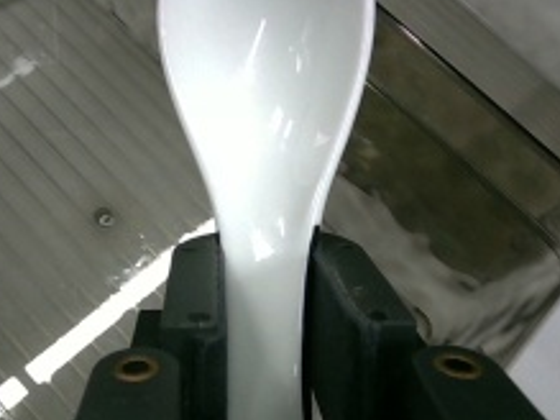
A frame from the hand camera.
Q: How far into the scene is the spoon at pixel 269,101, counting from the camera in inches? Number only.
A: 3.4
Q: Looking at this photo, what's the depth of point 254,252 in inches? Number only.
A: 3.4
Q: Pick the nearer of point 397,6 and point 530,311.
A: point 530,311
